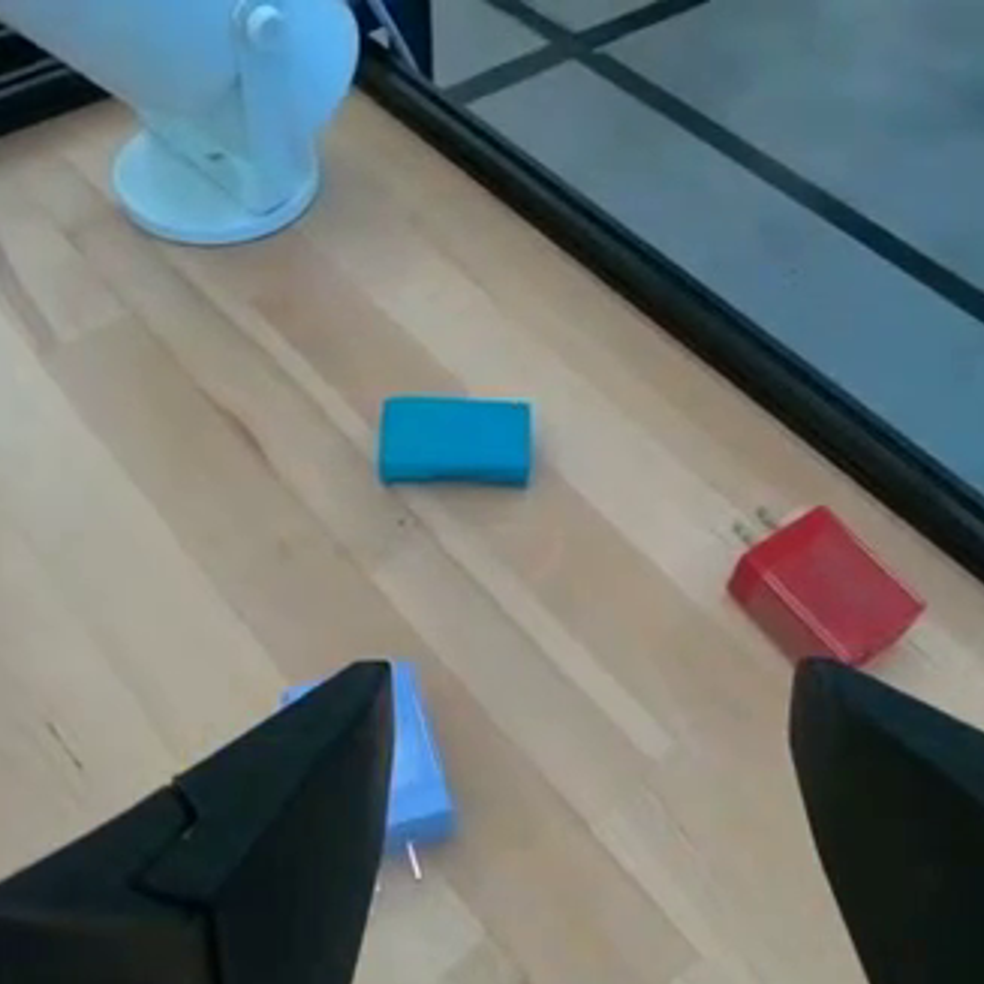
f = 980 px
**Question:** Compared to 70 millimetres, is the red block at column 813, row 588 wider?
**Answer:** No

